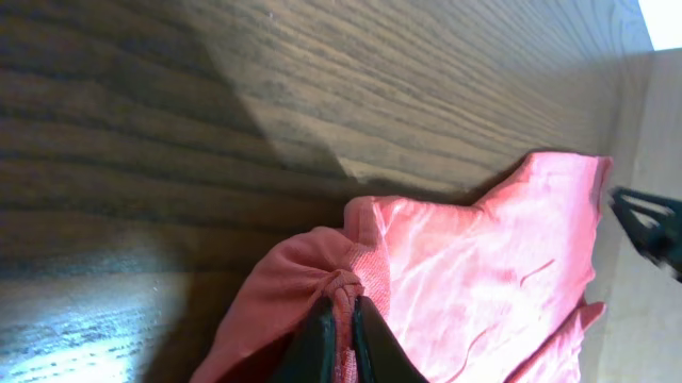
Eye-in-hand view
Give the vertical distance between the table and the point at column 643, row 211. approx. 7.0 centimetres
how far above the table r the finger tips approx. 4.8 centimetres
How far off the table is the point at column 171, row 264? approx. 0.0 centimetres
